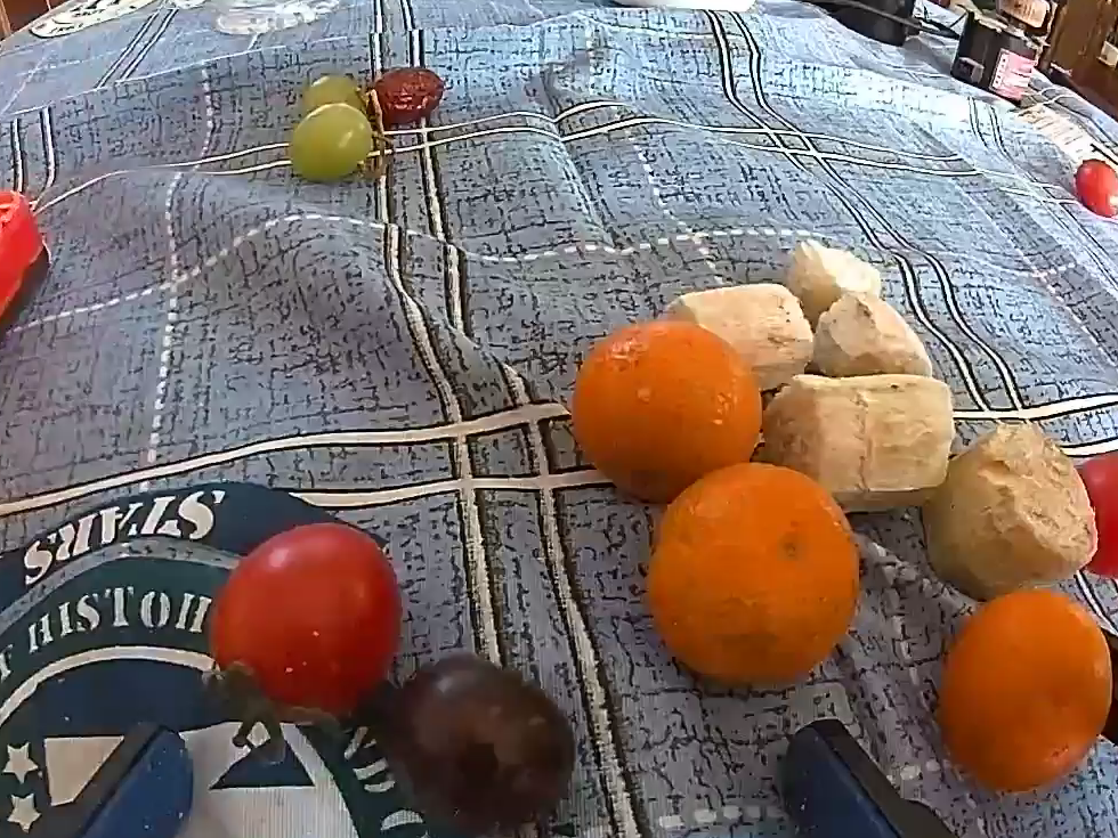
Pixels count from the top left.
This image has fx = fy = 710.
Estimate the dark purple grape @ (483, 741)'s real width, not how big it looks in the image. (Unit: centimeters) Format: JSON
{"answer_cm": 2.4}
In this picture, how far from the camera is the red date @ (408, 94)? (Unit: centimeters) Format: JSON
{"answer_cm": 22.0}
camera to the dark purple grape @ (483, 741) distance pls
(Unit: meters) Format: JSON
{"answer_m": 0.094}
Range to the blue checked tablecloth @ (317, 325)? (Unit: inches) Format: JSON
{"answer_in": 6.3}
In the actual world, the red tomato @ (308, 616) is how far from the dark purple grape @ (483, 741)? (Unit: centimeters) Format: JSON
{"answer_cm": 3.0}
